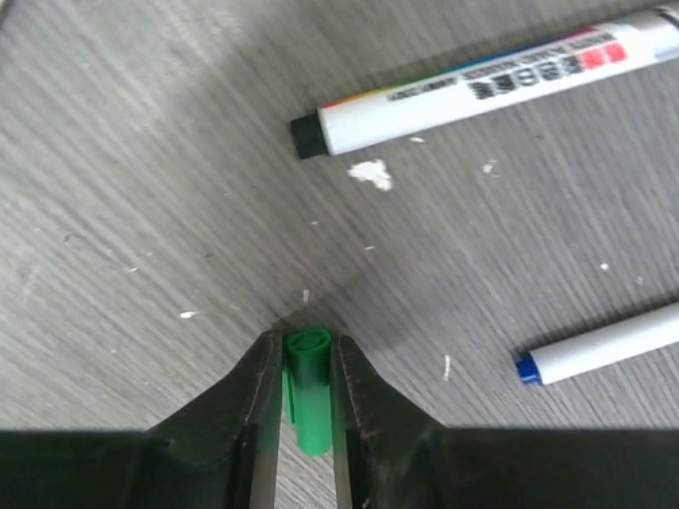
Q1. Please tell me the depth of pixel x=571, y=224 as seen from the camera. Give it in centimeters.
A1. 13.6

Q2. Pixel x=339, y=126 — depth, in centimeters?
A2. 11.1

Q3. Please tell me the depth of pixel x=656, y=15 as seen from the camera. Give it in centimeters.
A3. 10.6

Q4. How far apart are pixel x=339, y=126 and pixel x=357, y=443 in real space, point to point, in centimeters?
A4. 6.5

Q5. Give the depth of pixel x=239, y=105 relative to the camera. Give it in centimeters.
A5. 11.7

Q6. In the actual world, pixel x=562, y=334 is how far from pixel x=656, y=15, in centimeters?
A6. 8.3

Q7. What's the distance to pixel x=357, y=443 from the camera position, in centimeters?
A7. 7.1

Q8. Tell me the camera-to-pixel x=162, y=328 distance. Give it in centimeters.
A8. 14.5

